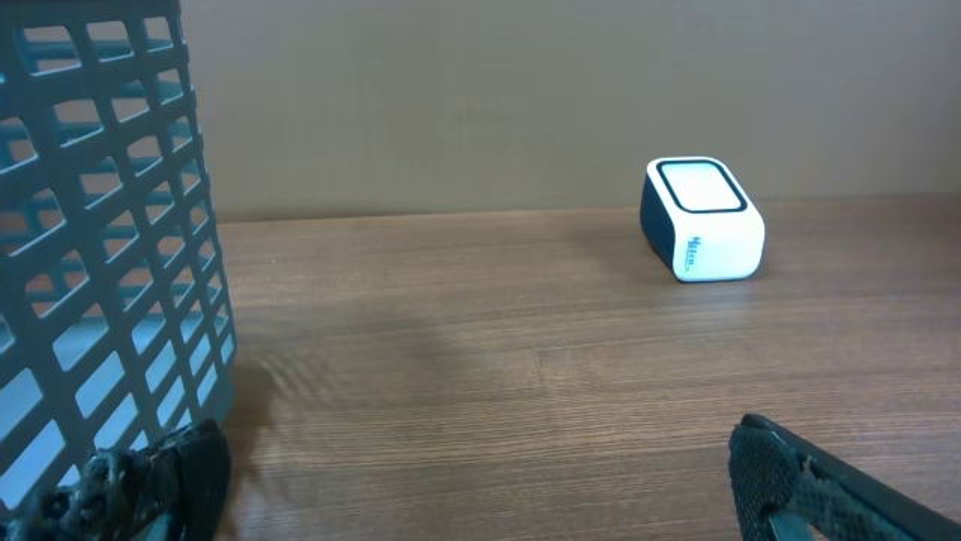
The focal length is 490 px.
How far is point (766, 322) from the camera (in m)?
0.415
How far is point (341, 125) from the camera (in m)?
0.571
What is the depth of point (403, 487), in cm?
28.1
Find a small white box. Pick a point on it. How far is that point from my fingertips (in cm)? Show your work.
Where the fingertips would meet: pixel (479, 444), depth ≈ 9.5 cm
Small white box: pixel (701, 220), depth ≈ 45.2 cm
Forward = object depth - fingertip depth = 45.2 - 9.5 = 35.7 cm
Right of the fingertips ≈ 20.3 cm
Down from the fingertips ≈ -8.2 cm
Straight-line distance = sqrt(forward^2 + right^2 + down^2) = sqrt(35.7^2 + 20.3^2 + (-8.2)^2) = 41.9 cm
